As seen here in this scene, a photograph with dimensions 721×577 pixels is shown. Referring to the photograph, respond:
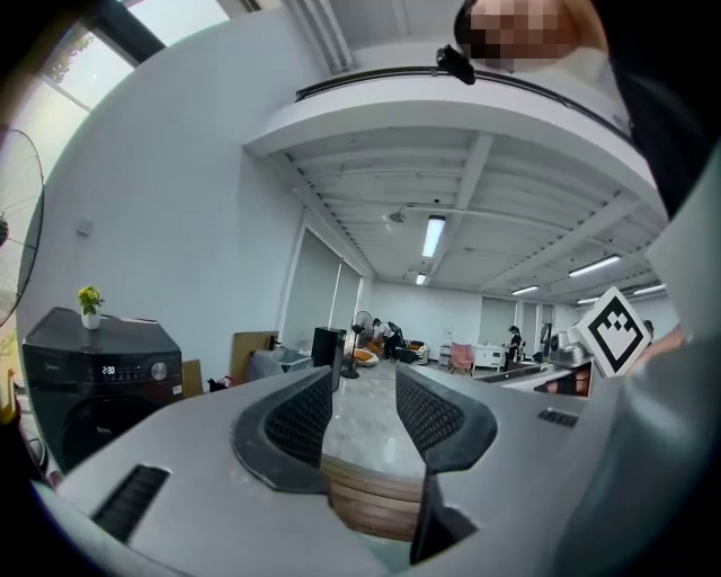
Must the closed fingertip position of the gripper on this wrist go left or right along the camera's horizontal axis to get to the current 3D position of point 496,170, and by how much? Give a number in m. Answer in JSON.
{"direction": "right", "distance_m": 1.297}

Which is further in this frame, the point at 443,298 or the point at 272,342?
the point at 443,298

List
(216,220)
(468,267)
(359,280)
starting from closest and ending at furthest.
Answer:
(216,220) < (468,267) < (359,280)

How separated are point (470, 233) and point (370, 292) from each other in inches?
136.82

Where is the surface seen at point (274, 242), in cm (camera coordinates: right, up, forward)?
(-102.6, 51.0, 178.7)

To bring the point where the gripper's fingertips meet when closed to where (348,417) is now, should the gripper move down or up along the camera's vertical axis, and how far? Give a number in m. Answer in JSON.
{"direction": "down", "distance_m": 1.657}

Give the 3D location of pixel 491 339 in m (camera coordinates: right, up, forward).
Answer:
(4.293, -1.768, 4.802)

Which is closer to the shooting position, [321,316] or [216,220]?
[216,220]

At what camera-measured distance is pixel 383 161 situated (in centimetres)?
152.8

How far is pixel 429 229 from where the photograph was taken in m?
2.03

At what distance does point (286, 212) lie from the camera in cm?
190.3

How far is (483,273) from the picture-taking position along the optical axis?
4.00 meters

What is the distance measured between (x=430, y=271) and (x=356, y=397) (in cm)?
332.6

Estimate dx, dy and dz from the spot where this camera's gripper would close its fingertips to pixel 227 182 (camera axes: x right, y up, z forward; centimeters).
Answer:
(-117.9, 95.6, 97.4)

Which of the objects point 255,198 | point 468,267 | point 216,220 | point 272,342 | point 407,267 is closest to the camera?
point 216,220

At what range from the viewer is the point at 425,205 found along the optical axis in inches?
81.51

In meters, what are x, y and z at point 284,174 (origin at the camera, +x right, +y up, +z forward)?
(-0.888, 1.268, 1.598)

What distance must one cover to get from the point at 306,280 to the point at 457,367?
496.4 centimetres

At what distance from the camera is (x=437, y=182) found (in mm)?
1626

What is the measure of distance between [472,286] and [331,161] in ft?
17.12

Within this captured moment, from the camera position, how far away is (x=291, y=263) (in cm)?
208.9

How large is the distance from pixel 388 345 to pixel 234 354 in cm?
418.6

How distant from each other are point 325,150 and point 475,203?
187.7 centimetres

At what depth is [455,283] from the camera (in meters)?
5.07

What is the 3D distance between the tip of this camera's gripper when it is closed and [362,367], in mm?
4364

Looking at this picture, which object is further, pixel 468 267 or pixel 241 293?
pixel 468 267

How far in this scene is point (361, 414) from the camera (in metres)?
2.03
